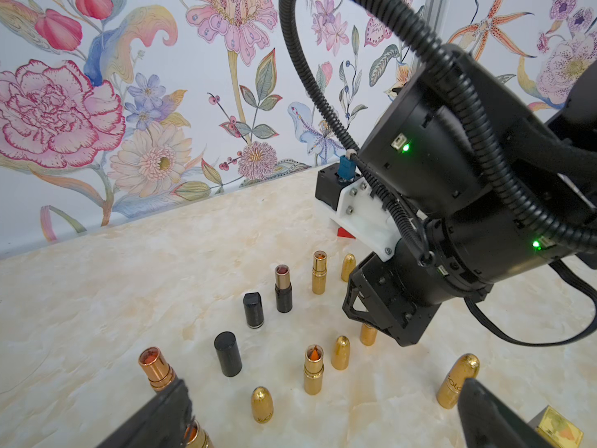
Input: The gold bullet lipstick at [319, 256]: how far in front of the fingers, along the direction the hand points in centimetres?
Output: 24.1 centimeters
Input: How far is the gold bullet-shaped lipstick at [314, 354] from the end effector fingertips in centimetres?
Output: 16.5 centimeters
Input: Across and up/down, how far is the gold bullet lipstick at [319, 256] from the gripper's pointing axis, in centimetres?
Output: left: 0.8 centimeters / down: 8.9 centimeters
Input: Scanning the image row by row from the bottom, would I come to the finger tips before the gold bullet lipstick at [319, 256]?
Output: yes
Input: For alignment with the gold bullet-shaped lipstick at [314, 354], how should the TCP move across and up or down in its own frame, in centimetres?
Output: left: 1.0 centimeters / down: 11.4 centimeters
